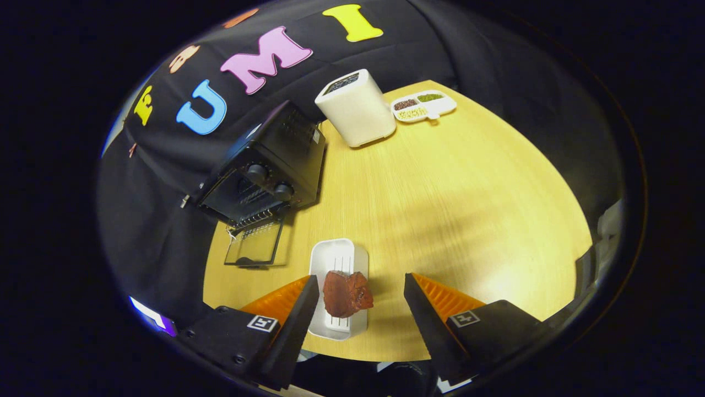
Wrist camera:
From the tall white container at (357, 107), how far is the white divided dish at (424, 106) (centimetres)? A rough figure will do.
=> 19 cm
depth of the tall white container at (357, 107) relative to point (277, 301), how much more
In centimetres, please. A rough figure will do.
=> 21 cm
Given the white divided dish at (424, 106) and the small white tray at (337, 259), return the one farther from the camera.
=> the white divided dish
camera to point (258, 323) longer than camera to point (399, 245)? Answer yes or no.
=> no
